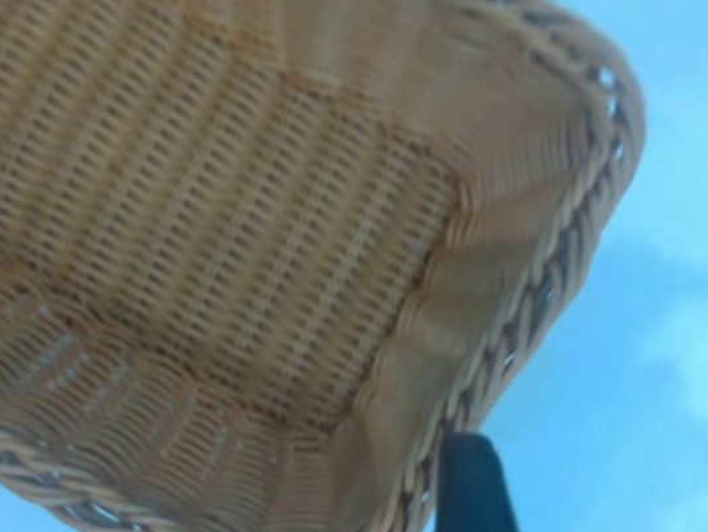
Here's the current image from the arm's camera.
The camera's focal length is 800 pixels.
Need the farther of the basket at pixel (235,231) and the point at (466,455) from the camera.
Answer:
The basket at pixel (235,231).
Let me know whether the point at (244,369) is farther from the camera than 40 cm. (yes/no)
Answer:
No.
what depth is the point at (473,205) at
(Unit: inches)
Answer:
Roughly 12.1 in.
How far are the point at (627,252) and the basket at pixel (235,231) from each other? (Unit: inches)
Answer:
Roughly 6.2 in.
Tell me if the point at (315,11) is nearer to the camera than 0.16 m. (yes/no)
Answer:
No.
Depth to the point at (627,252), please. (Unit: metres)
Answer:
Roughly 0.326 m.
